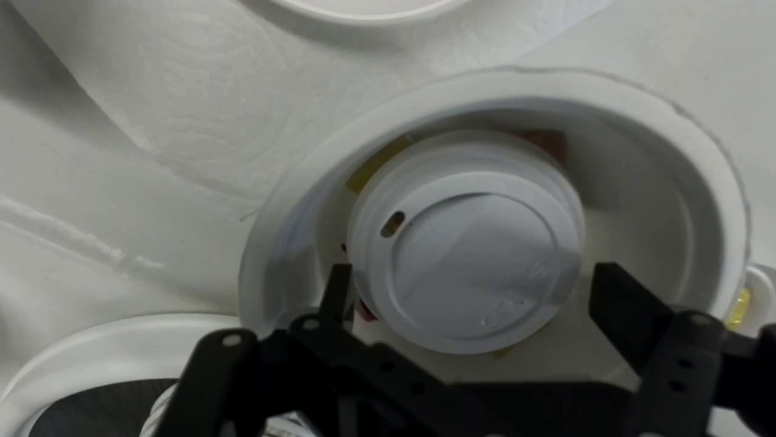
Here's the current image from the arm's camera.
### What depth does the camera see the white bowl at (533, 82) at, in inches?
4.1 in.

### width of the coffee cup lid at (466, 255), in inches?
3.3 in.

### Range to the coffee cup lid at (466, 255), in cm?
15.7 cm.

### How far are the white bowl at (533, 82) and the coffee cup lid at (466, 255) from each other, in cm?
7.0 cm.

